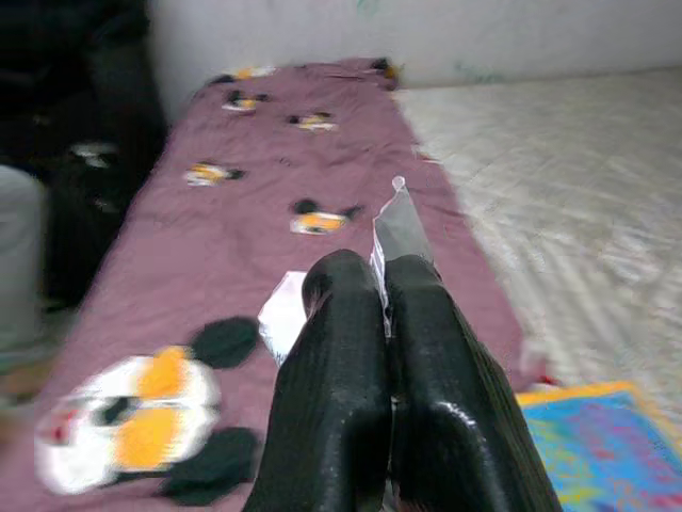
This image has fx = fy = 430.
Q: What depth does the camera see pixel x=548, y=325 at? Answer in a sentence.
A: The distance between the camera and pixel x=548, y=325 comes out to 555 millimeters.
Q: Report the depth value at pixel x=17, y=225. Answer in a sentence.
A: From the viewpoint of this photo, pixel x=17, y=225 is 832 millimeters away.
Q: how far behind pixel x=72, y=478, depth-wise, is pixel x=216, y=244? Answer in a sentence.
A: Relative to the camera, pixel x=216, y=244 is deeper than pixel x=72, y=478 by 303 millimeters.
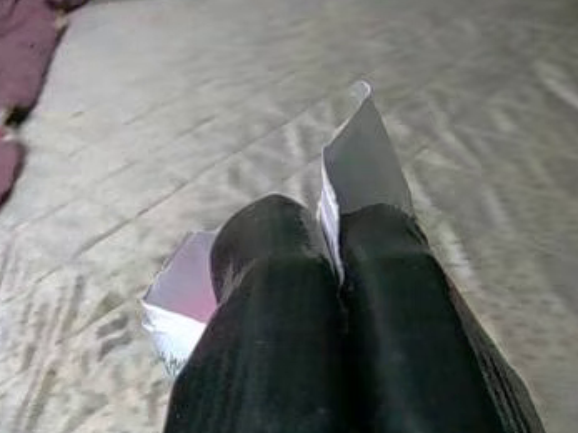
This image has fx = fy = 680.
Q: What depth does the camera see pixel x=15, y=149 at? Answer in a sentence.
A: The distance between the camera and pixel x=15, y=149 comes out to 890 millimeters.
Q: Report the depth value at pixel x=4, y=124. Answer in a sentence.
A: From the viewpoint of this photo, pixel x=4, y=124 is 927 millimeters away.
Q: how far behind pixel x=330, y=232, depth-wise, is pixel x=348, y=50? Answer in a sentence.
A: Relative to the camera, pixel x=348, y=50 is deeper than pixel x=330, y=232 by 987 millimeters.
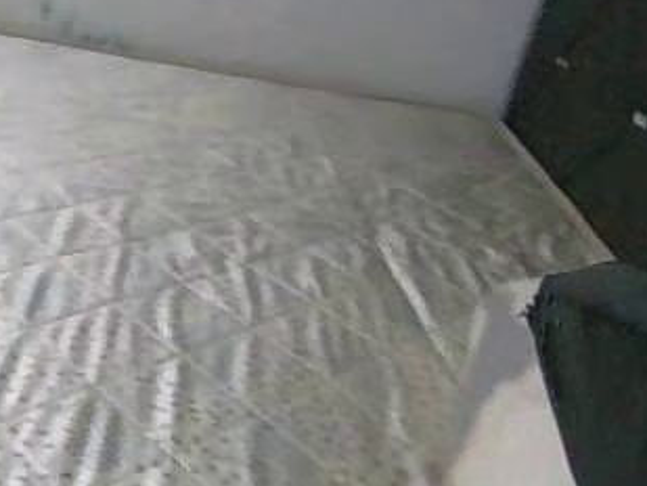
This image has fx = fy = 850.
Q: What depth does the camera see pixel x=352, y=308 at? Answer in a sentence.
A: The distance between the camera and pixel x=352, y=308 comes out to 902 millimeters.
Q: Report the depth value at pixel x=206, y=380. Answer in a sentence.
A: From the viewpoint of this photo, pixel x=206, y=380 is 736 millimeters away.
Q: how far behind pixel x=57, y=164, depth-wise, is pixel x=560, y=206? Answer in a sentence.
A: Relative to the camera, pixel x=560, y=206 is deeper than pixel x=57, y=164 by 241 millimeters.
